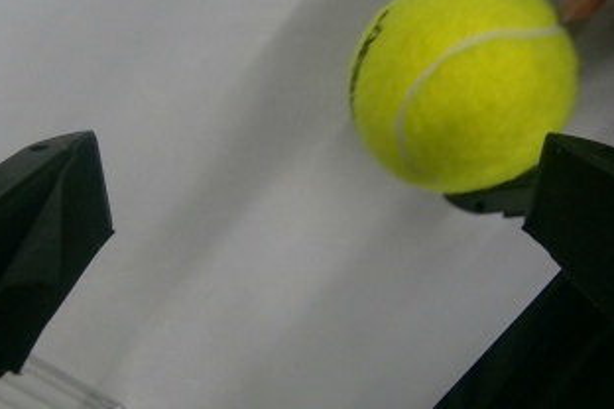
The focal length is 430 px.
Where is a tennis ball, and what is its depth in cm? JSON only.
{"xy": [463, 89], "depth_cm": 10.6}
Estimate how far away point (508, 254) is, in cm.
21.6
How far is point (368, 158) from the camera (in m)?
0.20
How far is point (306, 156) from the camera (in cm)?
20.0
